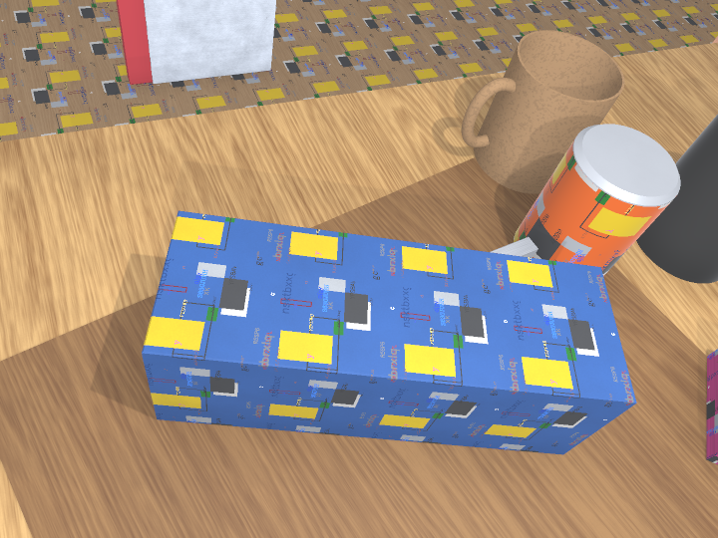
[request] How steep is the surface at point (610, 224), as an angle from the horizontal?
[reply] 90°
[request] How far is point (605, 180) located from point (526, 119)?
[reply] 11.0cm
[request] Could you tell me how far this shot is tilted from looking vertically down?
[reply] 37°
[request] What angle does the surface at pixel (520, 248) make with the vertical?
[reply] 89°
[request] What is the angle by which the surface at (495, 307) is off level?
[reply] 0°
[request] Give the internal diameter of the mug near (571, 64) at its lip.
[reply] 8.3cm
